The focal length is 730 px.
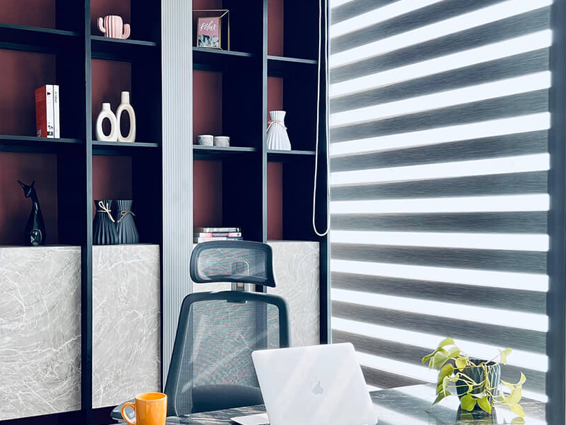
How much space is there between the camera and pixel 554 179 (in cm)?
40

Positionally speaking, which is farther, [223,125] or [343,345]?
[223,125]

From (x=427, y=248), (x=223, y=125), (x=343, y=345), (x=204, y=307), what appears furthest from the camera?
(x=223, y=125)

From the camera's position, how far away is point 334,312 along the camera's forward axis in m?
3.64

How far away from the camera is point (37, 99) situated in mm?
3038

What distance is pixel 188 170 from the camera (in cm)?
324

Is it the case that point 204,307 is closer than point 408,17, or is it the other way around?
point 204,307

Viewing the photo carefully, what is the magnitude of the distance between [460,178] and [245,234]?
1108 millimetres

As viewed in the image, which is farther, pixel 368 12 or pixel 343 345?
pixel 368 12

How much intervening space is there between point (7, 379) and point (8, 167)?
3.07 ft

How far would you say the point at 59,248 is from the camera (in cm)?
290

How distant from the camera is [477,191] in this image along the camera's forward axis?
2.85 m

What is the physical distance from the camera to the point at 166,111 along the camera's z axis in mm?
3190

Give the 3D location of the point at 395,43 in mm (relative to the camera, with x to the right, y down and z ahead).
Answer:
(493, -750, 3312)

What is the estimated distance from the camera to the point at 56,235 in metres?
3.23

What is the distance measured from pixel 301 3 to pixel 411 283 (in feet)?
5.23

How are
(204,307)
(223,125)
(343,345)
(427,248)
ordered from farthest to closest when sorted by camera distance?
(223,125) > (427,248) > (204,307) > (343,345)

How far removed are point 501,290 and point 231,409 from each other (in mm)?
1094

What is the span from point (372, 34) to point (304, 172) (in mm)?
754

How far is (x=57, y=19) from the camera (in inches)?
128

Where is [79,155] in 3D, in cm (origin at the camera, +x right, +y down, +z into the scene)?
(-86, -24, 301)

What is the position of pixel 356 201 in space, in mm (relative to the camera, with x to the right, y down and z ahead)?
(345, -51, 3507)

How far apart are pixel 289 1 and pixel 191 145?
114 centimetres
